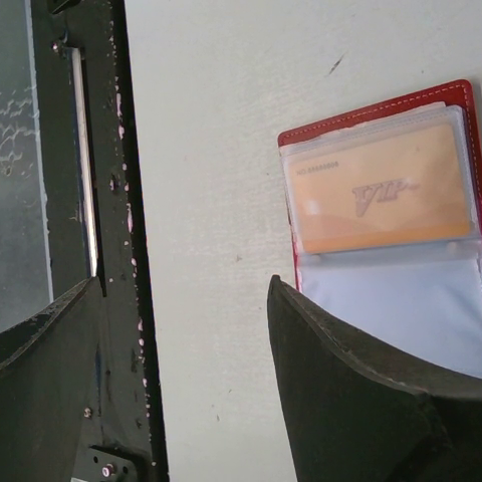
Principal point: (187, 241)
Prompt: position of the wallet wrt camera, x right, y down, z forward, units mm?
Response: (109, 4, 226)

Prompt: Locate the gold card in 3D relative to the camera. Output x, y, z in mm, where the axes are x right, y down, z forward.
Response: (100, -26, 228)

